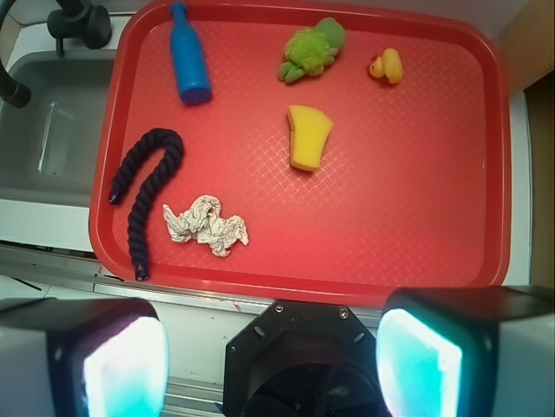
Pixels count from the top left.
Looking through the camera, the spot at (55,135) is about 32.0cm away.
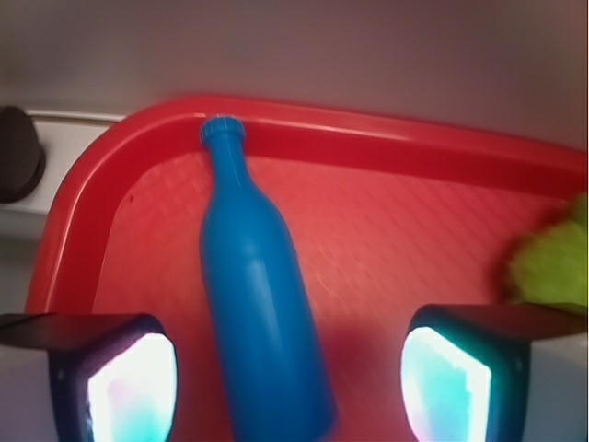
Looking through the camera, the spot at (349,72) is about 10.9cm away.
